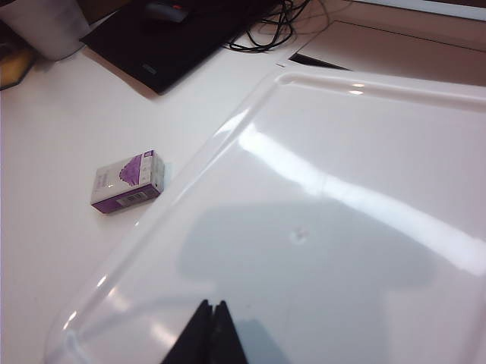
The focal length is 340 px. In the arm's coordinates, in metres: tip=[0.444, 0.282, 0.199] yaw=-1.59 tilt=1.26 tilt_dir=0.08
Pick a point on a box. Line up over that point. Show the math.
Box: at (132, 181)
Where the gripper would land: below the picture
Gap right in the picture ≈ -0.171 m
Gap up in the picture ≈ 0.205 m
Picture right, in the arm's axes = (cos(yaw), sin(yaw)) = (cos(-1.59), sin(-1.59)) = (-0.019, -1.000)
Picture up, in the arm's axes = (-sin(yaw), cos(yaw)) = (1.000, -0.019)
Move = gap right * picture right + gap up * picture up = -0.171 * (-0.019, -1.000) + 0.205 * (1.000, -0.019) = (0.208, 0.167) m
New position = tip + move = (0.444, 0.282) + (0.208, 0.167) = (0.652, 0.449) m
Distance to move = sqrt(0.208^2 + 0.167^2) = 0.267 m
Lined up to begin with (within 0.02 m)? 0.267 >= 0.02, so no
